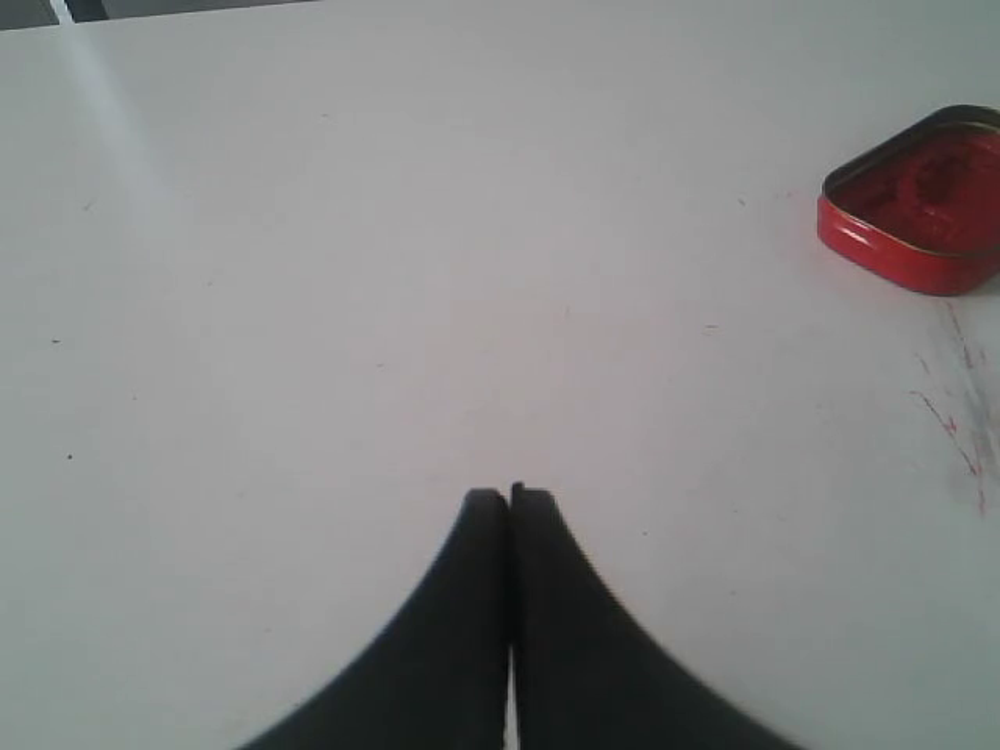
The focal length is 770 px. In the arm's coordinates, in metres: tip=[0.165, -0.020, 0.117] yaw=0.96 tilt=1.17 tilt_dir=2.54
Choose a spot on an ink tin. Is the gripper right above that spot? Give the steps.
Ink tin: pixel (924, 219)
Where the gripper would land: below the picture
Gap right in the picture ≈ 0.191 m
Gap up in the picture ≈ 0.230 m
Picture right, in the arm's axes = (cos(yaw), sin(yaw)) = (cos(0.96), sin(0.96)) = (0.574, 0.819)
Picture up, in the arm's axes = (-sin(yaw), cos(yaw)) = (-0.819, 0.574)
Move = gap right × picture right + gap up × picture up = 0.191 × (0.574, 0.819) + 0.230 × (-0.819, 0.574) = (-0.079, 0.288) m
Goal = tip + move = (0.165, -0.020) + (-0.079, 0.288) = (0.086, 0.268) m
Distance to move = √((-0.079)² + 0.288²) = 0.299 m
Lined up (within 0.02 m)? 0.299 ≥ 0.02, so no
